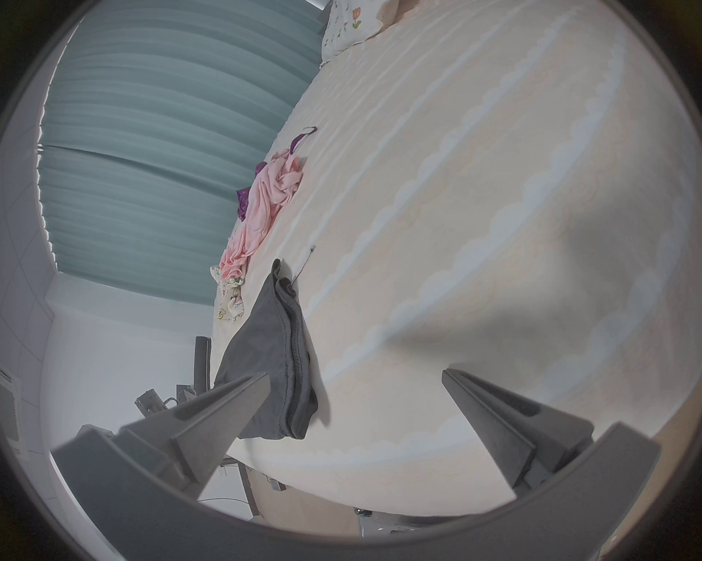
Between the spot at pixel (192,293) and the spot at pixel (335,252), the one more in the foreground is the spot at pixel (335,252).
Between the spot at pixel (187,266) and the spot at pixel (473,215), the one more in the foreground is the spot at pixel (473,215).
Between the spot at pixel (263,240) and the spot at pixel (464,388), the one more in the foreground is the spot at pixel (464,388).
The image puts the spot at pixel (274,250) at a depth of 348 millimeters.
